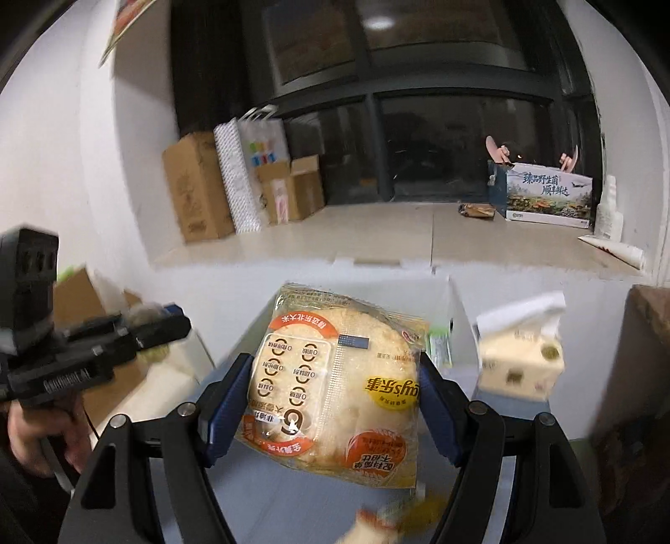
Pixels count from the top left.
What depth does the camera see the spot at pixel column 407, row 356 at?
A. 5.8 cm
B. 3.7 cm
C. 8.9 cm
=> C
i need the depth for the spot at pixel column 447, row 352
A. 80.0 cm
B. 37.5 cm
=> B
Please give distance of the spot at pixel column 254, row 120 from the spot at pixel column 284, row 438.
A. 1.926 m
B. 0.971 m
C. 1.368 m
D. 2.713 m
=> B
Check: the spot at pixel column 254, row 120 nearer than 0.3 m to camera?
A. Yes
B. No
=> B
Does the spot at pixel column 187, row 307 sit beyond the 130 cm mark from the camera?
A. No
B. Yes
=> A
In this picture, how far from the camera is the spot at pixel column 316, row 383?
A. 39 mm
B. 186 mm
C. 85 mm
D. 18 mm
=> C
